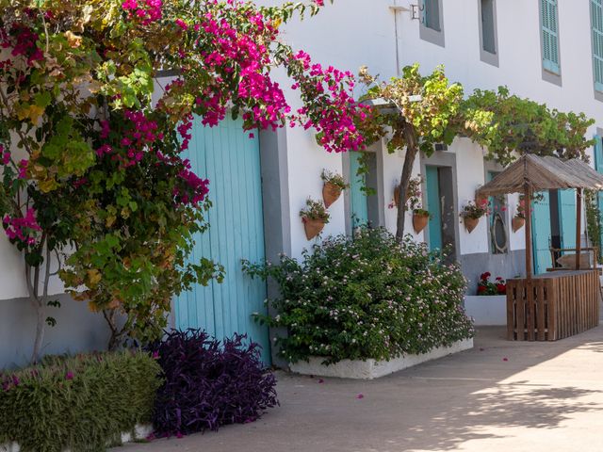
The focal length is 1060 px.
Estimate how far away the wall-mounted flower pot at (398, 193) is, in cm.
1227.3
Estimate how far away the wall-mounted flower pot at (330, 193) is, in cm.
1062.5
